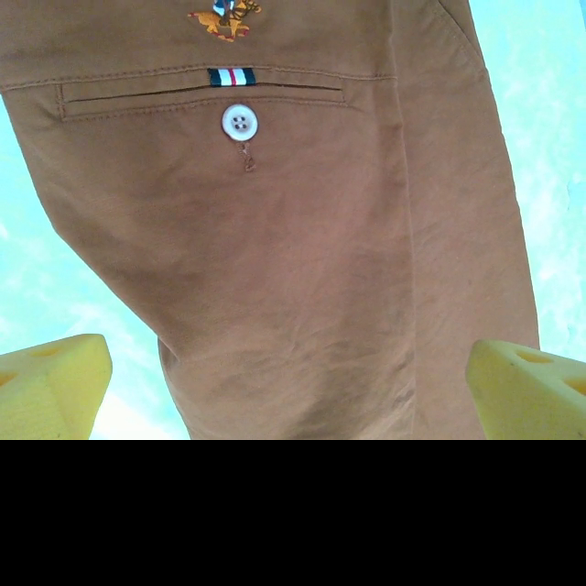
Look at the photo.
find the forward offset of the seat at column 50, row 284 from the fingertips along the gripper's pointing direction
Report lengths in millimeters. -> 84
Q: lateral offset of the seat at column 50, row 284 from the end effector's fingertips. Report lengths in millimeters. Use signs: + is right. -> -125
